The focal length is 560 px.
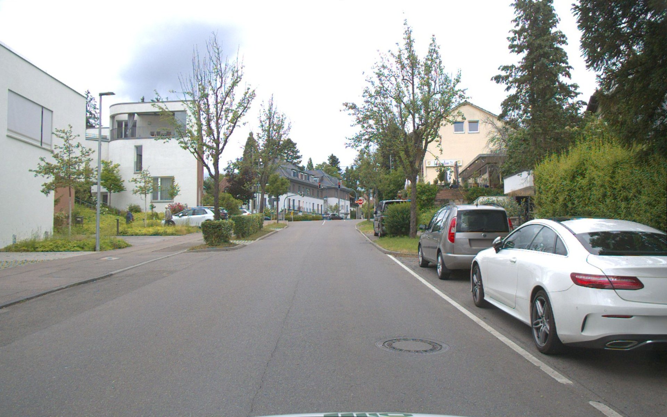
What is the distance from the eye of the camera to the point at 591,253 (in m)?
5.79

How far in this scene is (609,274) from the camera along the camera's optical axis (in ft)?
17.5

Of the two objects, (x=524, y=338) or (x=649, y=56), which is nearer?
(x=524, y=338)

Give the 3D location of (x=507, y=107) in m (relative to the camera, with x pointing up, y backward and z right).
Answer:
(3.57, -21.58, 6.47)

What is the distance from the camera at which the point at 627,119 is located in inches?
459

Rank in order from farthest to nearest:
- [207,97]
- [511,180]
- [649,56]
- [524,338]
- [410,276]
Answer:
1. [511,180]
2. [207,97]
3. [410,276]
4. [649,56]
5. [524,338]

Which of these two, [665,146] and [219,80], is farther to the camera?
[219,80]

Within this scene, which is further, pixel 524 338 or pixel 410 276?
pixel 410 276

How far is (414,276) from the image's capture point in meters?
12.9

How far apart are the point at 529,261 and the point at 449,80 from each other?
53.9ft

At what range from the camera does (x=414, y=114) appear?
23.5 metres

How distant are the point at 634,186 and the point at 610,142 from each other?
68.5 inches

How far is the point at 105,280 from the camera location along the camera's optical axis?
44.3ft

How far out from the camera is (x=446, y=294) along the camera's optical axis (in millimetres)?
10286

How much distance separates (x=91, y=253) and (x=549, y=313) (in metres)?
18.8

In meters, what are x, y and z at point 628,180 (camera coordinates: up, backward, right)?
(0.48, -11.43, 5.90)

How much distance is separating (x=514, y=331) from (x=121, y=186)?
51.4m

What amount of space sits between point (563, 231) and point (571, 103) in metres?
17.4

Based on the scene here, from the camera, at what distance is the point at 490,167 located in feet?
146

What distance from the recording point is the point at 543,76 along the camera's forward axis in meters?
21.6

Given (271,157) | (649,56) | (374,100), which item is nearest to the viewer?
(649,56)

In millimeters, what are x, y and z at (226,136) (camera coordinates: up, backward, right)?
(2761, -23499, -4724)

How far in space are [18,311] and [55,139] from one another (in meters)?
20.5
